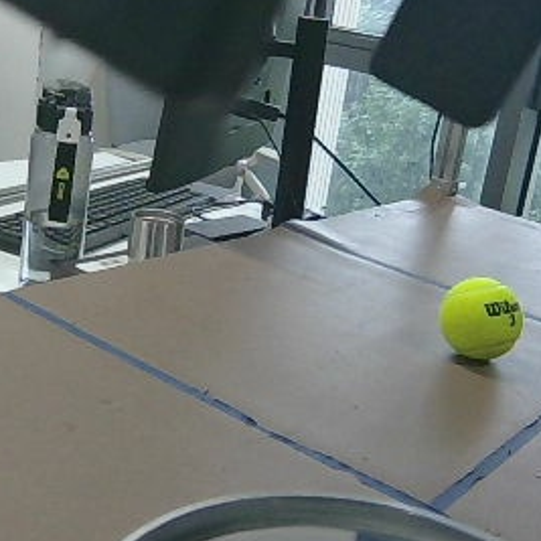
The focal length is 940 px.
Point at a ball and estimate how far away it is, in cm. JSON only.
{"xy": [481, 321], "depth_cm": 75.8}
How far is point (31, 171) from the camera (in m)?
1.029
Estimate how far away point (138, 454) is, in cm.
56.3
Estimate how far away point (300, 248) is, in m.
1.026
